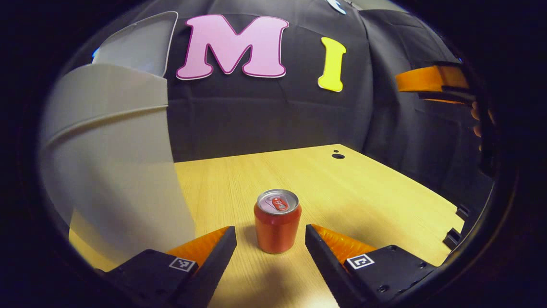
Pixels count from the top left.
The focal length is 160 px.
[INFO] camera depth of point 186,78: 37.0 centimetres.
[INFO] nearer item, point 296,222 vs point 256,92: Point 296,222.
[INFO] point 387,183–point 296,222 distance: 44.6 centimetres.
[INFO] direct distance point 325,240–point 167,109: 55.1 centimetres.
